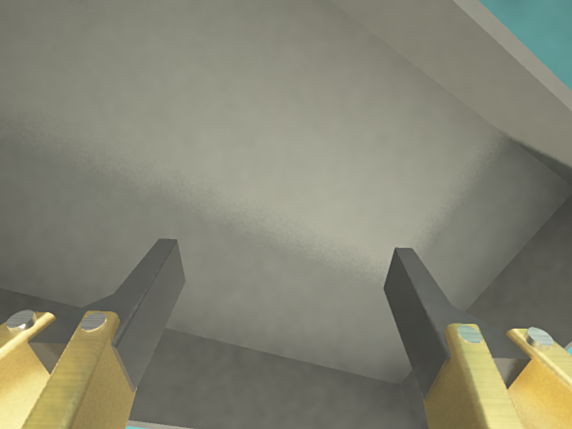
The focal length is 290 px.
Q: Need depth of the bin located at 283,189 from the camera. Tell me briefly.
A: Around 5.4 in.
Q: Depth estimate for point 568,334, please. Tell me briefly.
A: It's 5.6 in away.
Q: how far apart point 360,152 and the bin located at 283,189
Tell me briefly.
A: Approximately 1.6 in.
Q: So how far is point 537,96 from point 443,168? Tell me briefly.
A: approx 2.2 in
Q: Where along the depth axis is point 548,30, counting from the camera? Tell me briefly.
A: Estimated at 5.1 in.
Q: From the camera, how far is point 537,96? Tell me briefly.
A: 3.6 in, roughly.
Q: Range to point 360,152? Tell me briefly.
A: 5.3 in or so.
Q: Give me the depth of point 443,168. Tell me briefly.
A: The camera is 5.7 in from point 443,168.
